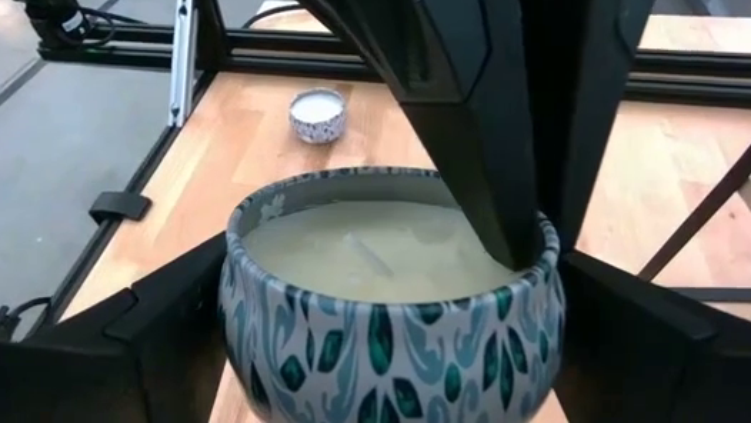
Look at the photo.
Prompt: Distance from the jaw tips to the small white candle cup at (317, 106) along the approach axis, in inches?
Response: 15.3

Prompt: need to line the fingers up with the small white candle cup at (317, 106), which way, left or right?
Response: left

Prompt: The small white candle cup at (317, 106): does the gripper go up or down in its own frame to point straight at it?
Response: down

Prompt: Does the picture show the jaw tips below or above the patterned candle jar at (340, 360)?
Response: above

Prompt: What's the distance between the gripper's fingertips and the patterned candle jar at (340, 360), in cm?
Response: 4.9

